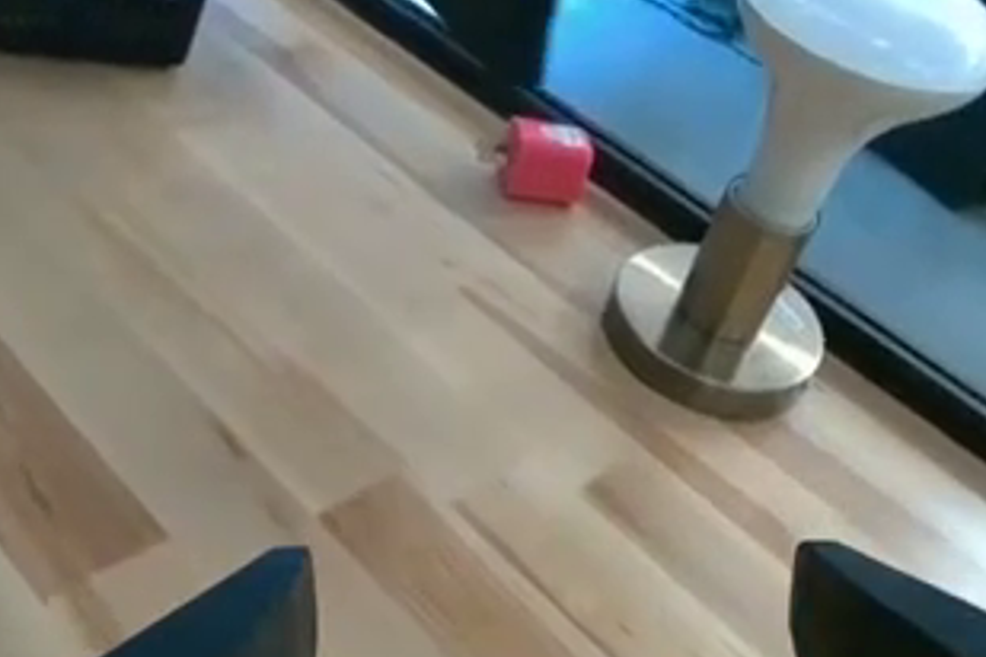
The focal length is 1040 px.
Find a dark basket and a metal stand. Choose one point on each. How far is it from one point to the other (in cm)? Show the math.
Dark basket: at (106, 1), depth ≈ 50.4 cm
Metal stand: at (716, 330), depth ≈ 45.1 cm
Offset in the image plane ≈ 33.0 cm
Depth offset = 50.4 - 45.1 = 5.3 cm
Total distance = sqrt(offset in the image plane^2 + depth offset^2) = sqrt(33.0^2 + 5.3^2) = 33.4 cm
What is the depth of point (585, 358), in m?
0.45
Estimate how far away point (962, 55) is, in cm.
34.0
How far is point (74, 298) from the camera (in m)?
0.40
